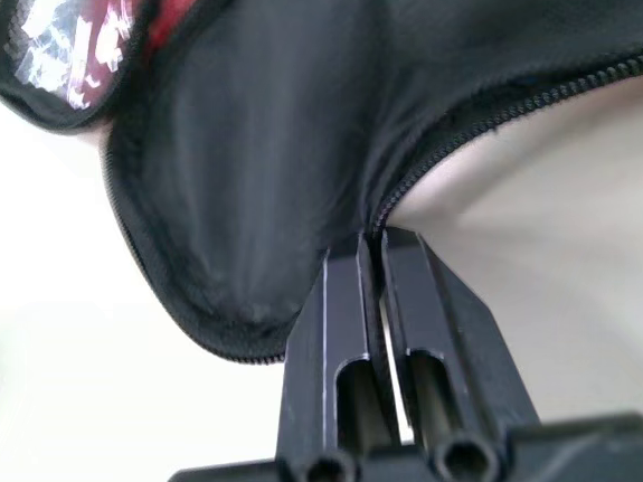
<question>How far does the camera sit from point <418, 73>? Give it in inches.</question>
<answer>~3.7 inches</answer>
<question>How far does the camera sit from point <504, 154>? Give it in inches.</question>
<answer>~4.0 inches</answer>
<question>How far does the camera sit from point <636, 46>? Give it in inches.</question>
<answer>~3.2 inches</answer>
